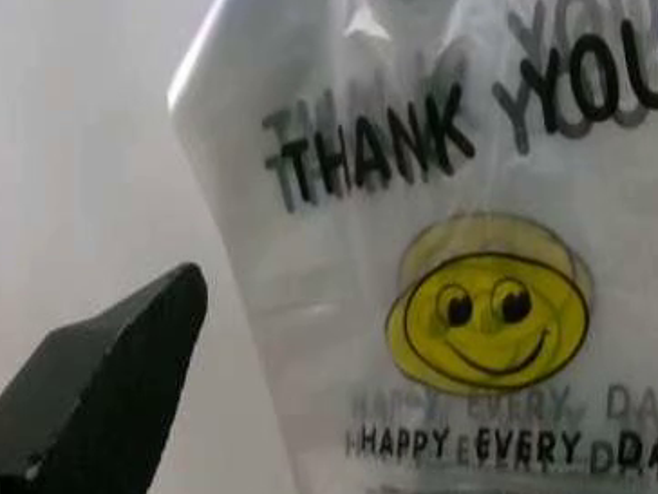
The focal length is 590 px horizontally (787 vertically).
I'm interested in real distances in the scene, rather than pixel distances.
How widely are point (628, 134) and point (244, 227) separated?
0.774 feet

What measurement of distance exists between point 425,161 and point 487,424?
0.116 metres

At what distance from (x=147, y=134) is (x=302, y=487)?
0.770 ft

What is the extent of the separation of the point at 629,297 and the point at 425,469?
0.148 m

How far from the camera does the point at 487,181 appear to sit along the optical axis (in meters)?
0.292

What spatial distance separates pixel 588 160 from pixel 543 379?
9.0cm

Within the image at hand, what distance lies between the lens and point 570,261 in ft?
0.899

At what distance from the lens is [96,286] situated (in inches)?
21.86

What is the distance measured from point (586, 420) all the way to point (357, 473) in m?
0.162

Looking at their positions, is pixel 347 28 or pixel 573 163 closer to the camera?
pixel 573 163

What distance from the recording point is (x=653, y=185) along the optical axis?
0.795 feet

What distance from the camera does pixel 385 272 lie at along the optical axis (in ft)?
1.135

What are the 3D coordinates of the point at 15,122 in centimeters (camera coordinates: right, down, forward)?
(-27.8, -8.3, 55.4)

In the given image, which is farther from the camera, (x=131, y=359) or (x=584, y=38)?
(x=584, y=38)

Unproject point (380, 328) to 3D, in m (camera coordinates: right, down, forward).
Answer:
(0.032, 0.037, 0.356)

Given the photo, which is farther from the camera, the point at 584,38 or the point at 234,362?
the point at 234,362

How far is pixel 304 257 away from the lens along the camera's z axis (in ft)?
1.243

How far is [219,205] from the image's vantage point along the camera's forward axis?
38.6 cm

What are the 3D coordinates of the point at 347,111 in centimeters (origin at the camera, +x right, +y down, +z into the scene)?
(1.2, -5.8, 33.9)

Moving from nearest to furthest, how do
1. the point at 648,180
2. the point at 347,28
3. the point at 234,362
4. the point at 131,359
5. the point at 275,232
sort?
the point at 131,359
the point at 648,180
the point at 347,28
the point at 275,232
the point at 234,362

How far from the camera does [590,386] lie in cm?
28.0

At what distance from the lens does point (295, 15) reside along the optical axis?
339 mm

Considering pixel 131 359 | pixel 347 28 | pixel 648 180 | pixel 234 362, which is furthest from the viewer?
pixel 234 362
